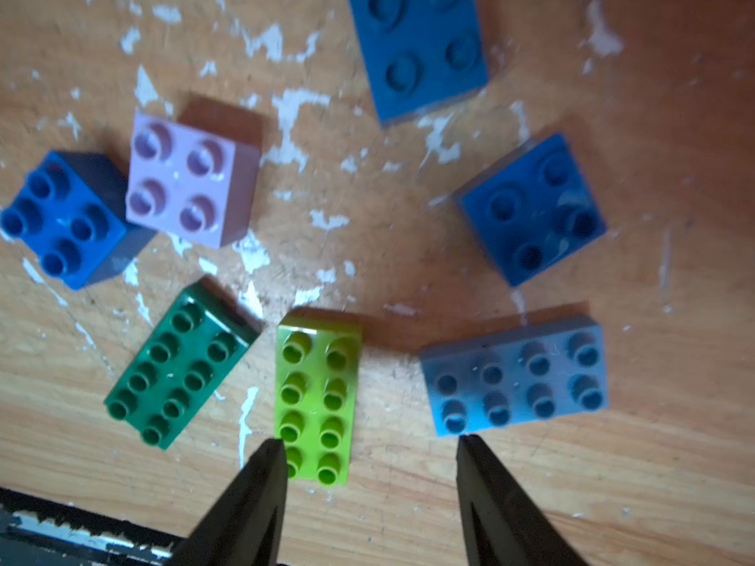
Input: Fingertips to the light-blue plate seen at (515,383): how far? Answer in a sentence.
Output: The distance separating the light-blue plate from the fingertips is 5.9 cm.
